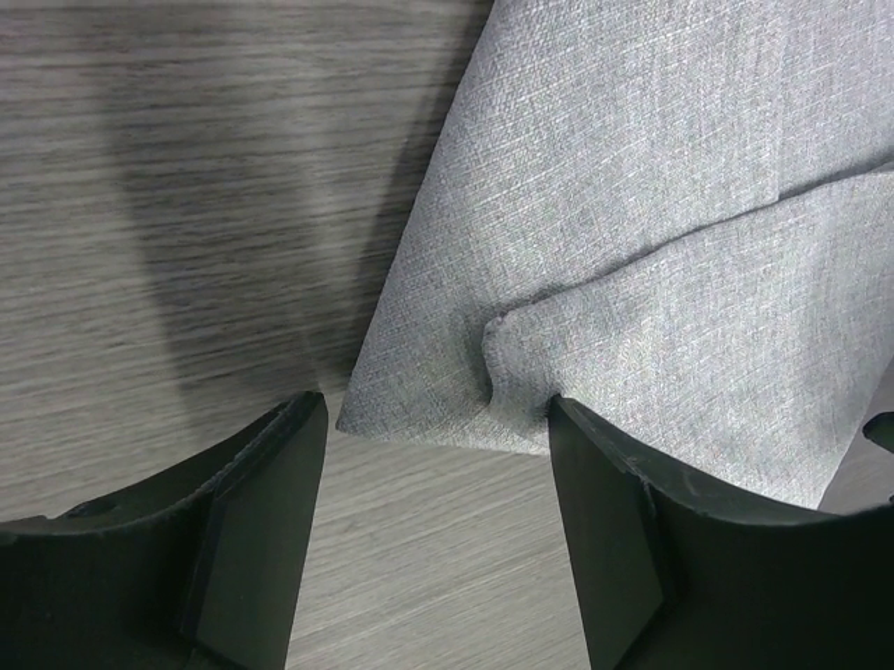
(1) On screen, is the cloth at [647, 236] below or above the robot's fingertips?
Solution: above
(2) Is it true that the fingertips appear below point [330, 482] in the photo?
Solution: no
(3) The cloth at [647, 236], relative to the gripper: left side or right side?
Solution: right
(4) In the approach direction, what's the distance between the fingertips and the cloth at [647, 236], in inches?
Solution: 2.0
